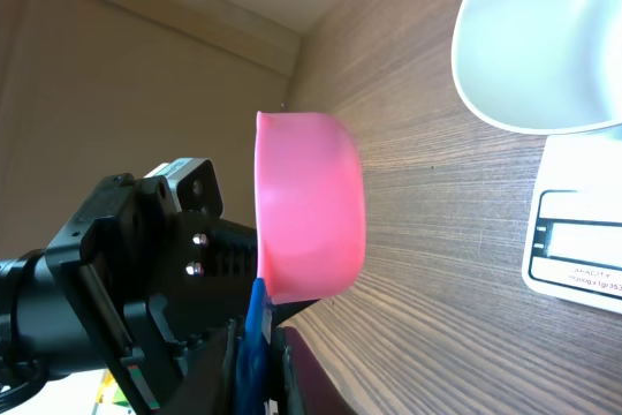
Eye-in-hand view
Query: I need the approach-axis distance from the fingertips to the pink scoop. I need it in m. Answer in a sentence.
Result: The approach depth from the fingertips to the pink scoop is about 0.027 m.
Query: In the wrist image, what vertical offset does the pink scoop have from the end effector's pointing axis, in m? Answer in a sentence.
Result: For the arm to point straight at the pink scoop, its up/down shift in the gripper's own frame is 0.022 m up.
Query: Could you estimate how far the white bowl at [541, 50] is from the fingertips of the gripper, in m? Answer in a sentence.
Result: The Euclidean distance from the gripper fingertips to the white bowl is 0.240 m.
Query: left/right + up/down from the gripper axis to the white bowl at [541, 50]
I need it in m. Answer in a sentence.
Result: To line the gripper up with the white bowl at [541, 50] in its own frame, it should move 0.164 m to the right and 0.065 m up.
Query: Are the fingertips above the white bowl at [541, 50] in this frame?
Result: No.
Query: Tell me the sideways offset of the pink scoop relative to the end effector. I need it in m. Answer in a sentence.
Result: Centering the tool tip on the pink scoop calls for a sideways translation of 0.016 m to the right.
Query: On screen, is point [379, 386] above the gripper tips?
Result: No.
